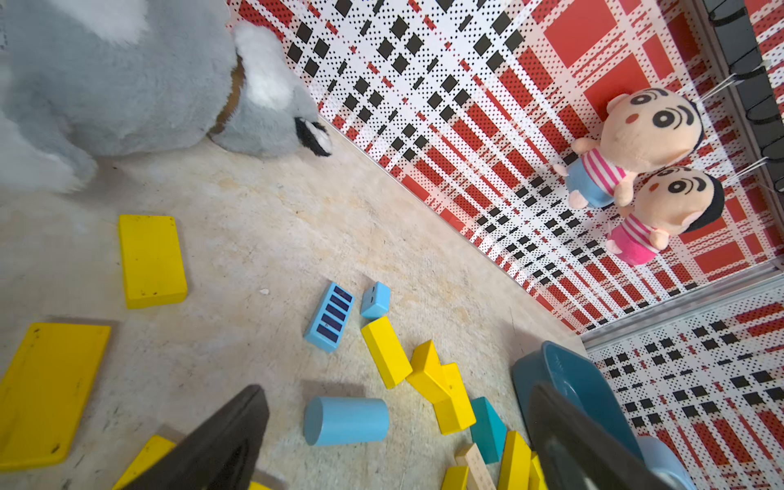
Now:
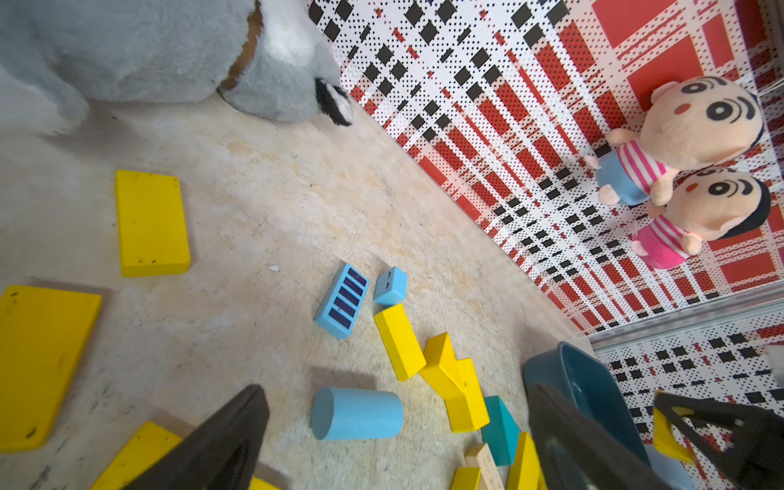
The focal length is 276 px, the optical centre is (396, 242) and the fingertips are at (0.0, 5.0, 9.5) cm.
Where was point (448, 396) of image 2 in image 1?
[435, 400]
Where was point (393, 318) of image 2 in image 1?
[379, 329]
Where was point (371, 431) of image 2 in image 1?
[360, 436]
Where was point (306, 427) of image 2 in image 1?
[299, 436]
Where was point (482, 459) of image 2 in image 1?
[470, 458]
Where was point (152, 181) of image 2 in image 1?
[151, 222]
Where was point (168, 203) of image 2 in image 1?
[166, 240]
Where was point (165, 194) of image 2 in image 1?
[163, 233]
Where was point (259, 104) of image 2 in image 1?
[245, 144]
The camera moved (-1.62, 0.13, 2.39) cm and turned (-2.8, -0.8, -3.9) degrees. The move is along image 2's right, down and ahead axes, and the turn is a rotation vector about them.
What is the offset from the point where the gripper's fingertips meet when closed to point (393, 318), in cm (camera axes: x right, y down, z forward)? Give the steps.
Same point in image 1: (379, 329)
Lens distortion: small
With the camera's turn undone = (379, 329) rotated by (2.8, 0.8, 3.9) degrees = (378, 313)
Parallax in x = 378 - 393 = -15 px
Pixels from centre = 378 - 396 = -18 px
Depth = (focal length · move right - pixels from centre · move ahead) / parallax = (276 · (-1.62) - (-18) · 2.39) / (-15) = (-447.12 - (-43.02)) / (-15) = -404.1 / (-15) = 26.9 cm
Right of the camera ≈ -0.2 cm
Down from the camera ≈ 7.0 cm
From the fingertips = (right, down, depth) - fingertips = (-0.2, 7.0, 26.9) - (0.0, 5.0, 9.5) = (-0.2, 2.0, 17.4) cm
Between the fingers? no
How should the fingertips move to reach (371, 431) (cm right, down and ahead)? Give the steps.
Same point in image 1: (360, 436)
Lens distortion: small
With the camera's turn undone = (360, 436) rotated by (2.8, 0.8, 3.9) degrees = (353, 414)
Parallax in x = 353 - 371 = -18 px
Pixels from centre = 353 - 396 = -43 px
Depth = (focal length · move right - pixels from centre · move ahead) / parallax = (276 · (-1.62) - (-43) · 2.39) / (-18) = (-447.12 - (-102.77)) / (-18) = -344.35 / (-18) = 19.1 cm
Right of the camera ≈ -1.7 cm
Down from the camera ≈ 12.3 cm
From the fingertips = (right, down, depth) - fingertips = (-1.7, 12.3, 19.1) - (0.0, 5.0, 9.5) = (-1.7, 7.3, 9.6) cm
Between the fingers? no
